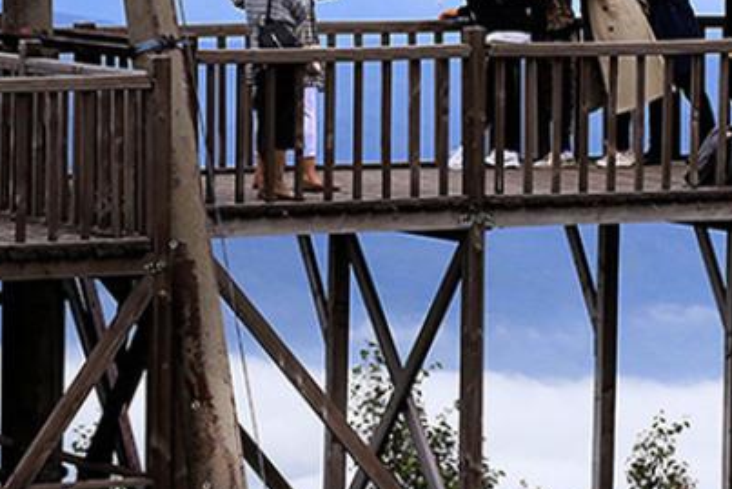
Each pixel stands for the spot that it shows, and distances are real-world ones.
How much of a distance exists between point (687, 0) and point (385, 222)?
11.4 ft

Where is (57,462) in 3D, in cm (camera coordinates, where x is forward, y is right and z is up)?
(2866, -216, -153)

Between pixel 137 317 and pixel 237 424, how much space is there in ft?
4.56

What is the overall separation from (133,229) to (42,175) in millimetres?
1176

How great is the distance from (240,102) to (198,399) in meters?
4.30

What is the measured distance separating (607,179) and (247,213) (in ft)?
8.92

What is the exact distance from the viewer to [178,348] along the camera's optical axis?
25.6m

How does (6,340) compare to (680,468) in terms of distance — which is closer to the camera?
(6,340)

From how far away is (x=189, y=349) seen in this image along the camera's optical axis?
77.9ft

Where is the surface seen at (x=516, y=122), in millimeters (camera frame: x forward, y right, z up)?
(29532, 1093, 883)

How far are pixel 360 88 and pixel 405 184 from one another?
1.53m

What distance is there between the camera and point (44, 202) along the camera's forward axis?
26051 mm

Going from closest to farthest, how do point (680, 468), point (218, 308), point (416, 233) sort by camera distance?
point (218, 308)
point (416, 233)
point (680, 468)

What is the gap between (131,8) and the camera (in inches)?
937

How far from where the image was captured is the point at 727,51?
28.5m

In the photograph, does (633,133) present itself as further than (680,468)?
No

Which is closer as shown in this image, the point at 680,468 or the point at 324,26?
the point at 324,26

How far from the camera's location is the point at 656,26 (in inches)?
1173

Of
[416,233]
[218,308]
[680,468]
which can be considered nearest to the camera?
[218,308]

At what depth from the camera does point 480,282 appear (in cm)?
2806

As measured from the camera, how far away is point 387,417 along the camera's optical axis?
99.3 ft

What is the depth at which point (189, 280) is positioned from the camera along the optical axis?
78.3ft

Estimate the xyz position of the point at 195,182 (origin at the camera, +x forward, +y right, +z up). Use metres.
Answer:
(23.92, -1.00, 0.36)
